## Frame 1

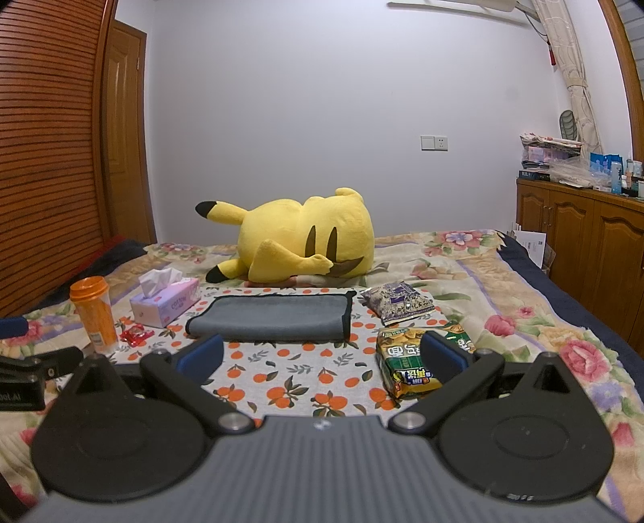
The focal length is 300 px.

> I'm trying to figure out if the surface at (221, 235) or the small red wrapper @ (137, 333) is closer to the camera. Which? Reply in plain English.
The small red wrapper @ (137, 333), it seems.
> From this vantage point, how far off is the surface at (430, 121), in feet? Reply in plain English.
5.2 ft, roughly.
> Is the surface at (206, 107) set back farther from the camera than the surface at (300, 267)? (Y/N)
Y
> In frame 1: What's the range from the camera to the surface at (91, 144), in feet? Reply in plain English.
Maybe 2.6 ft.
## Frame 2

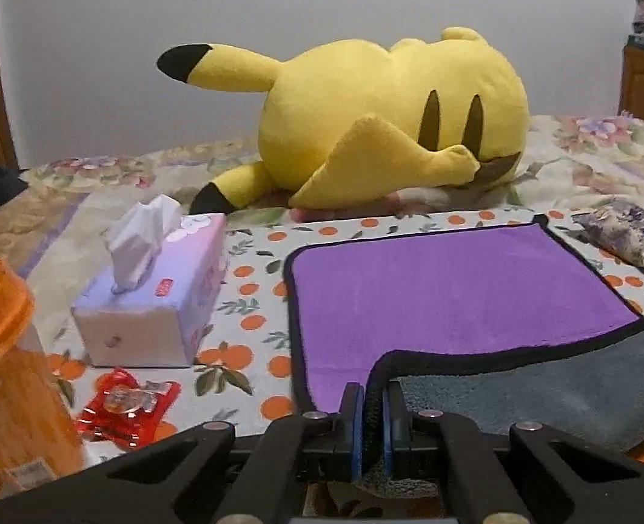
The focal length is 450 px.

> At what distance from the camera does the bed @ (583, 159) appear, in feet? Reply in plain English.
Around 2.5 ft.
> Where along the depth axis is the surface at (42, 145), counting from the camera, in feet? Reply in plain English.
Maybe 5.1 ft.
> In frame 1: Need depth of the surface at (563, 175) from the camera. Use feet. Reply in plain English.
It's roughly 3.6 ft from the lens.
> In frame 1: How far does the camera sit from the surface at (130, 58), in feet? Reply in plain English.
The surface at (130, 58) sits about 4.5 ft away.
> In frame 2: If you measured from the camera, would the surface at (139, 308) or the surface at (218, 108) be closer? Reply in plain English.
Looks like the surface at (139, 308).
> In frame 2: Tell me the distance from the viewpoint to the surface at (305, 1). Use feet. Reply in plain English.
It's roughly 4.6 ft from the lens.
